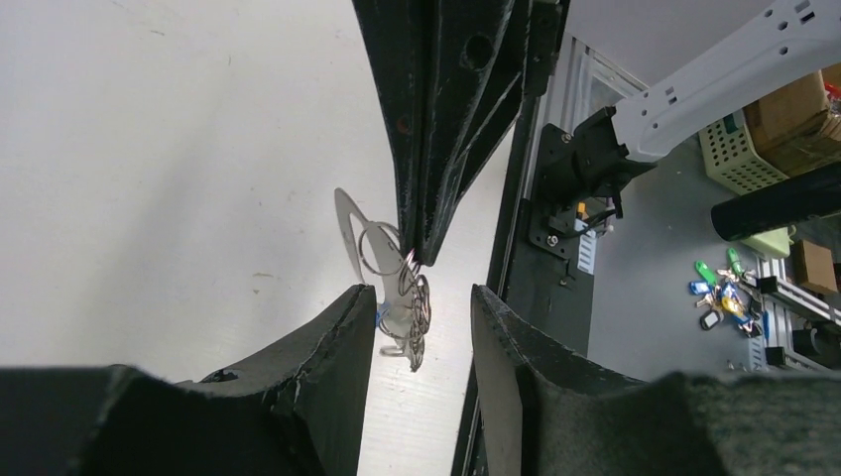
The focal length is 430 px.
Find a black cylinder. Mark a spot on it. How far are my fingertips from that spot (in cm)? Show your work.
Where the fingertips would meet: pixel (422, 295), depth ≈ 14.9 cm
Black cylinder: pixel (801, 198), depth ≈ 64.8 cm
Forward = object depth - fingertip depth = 64.8 - 14.9 = 49.9 cm
Right of the fingertips ≈ 57.3 cm
Down from the fingertips ≈ -8.5 cm
Straight-line distance = sqrt(forward^2 + right^2 + down^2) = sqrt(49.9^2 + 57.3^2 + (-8.5)^2) = 76.5 cm
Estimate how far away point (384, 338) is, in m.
0.438
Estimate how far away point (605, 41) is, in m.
0.721
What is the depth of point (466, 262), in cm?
50.7
